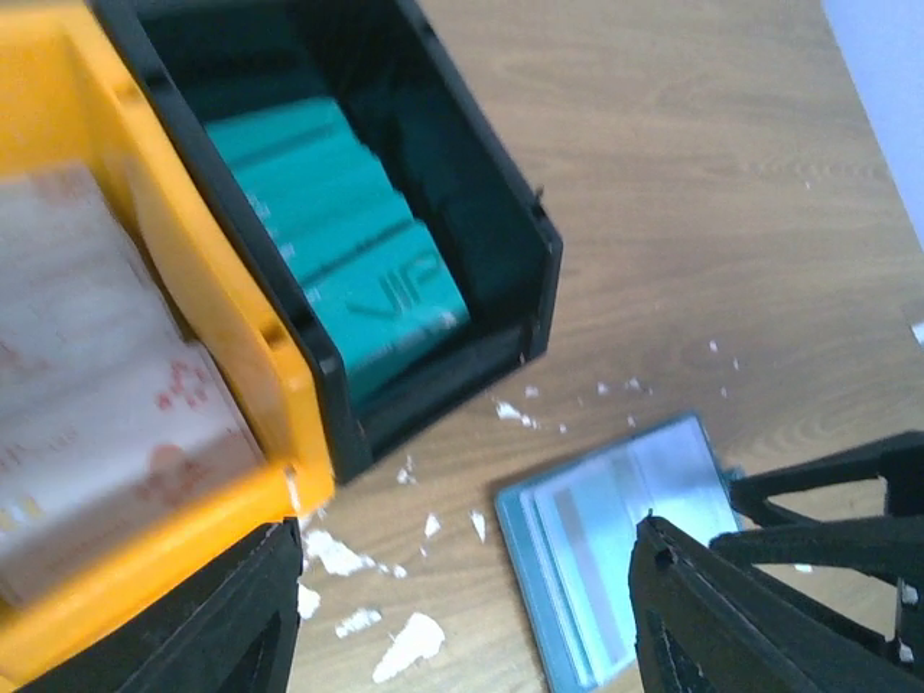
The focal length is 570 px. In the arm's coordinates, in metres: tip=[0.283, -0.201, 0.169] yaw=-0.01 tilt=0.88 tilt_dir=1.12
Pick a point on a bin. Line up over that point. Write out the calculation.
Bin: pixel (207, 61)
Where the gripper would land: (286, 548)
Gap right in the image ≈ -0.056 m
Gap up in the image ≈ 0.188 m
Image right, in the arm's axes = (cos(yaw), sin(yaw)) = (cos(-0.01), sin(-0.01)) = (1.000, -0.010)
Image up, in the arm's axes = (-sin(yaw), cos(yaw)) = (0.010, 1.000)
Move = gap right · image right + gap up · image up = -0.056 · (1.000, -0.010) + 0.188 · (0.010, 1.000) = (-0.054, 0.189) m
Target = tip + move = (0.283, -0.201) + (-0.054, 0.189) = (0.229, -0.012) m
Length of the move = √((-0.054)² + 0.189²) = 0.197 m
Lined up already (within 0.02 m)? 0.197 ≥ 0.02, so no
